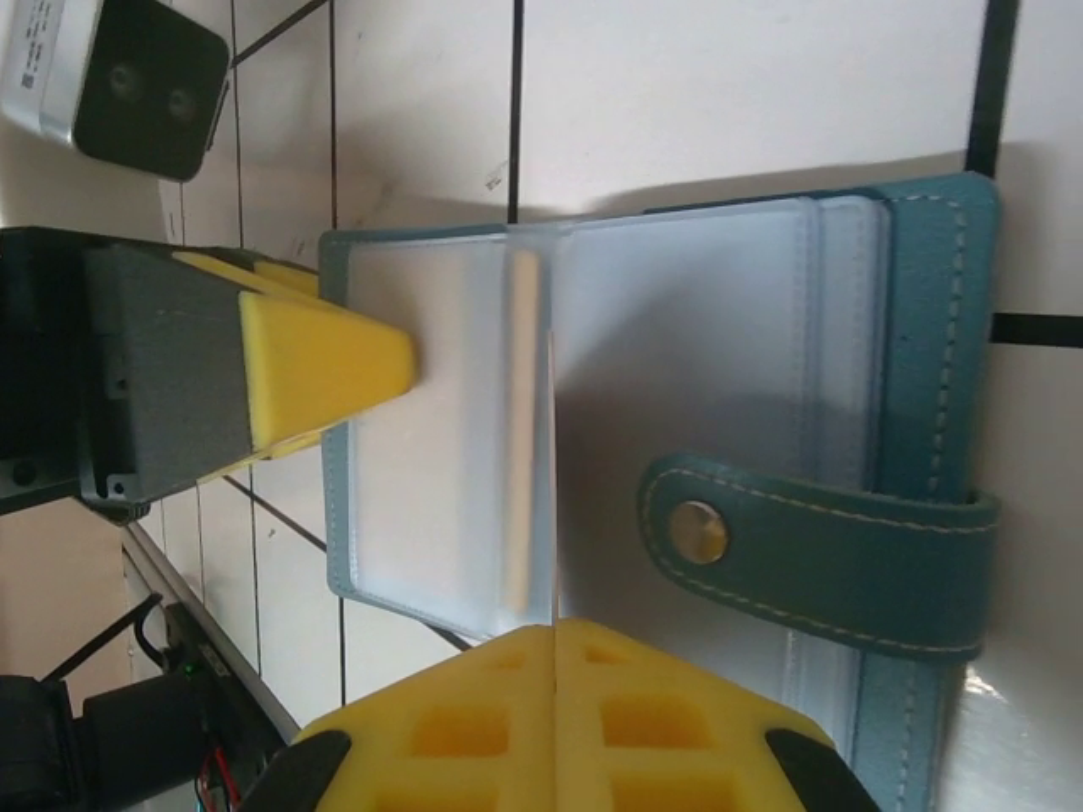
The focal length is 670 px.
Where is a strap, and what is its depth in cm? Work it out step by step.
Pixel: (877, 574)
Endpoints: (642, 535), (989, 582)
Span in the image = √((989 - 642)² + (582 - 535)²) = 350 px
Actual span ≈ 4.7 cm
Depth = focal length × actual span / span in the image = 670 × 4.7 / 350 = 9.0 cm
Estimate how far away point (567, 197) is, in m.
0.148
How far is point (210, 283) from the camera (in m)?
0.144
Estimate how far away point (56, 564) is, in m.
0.602
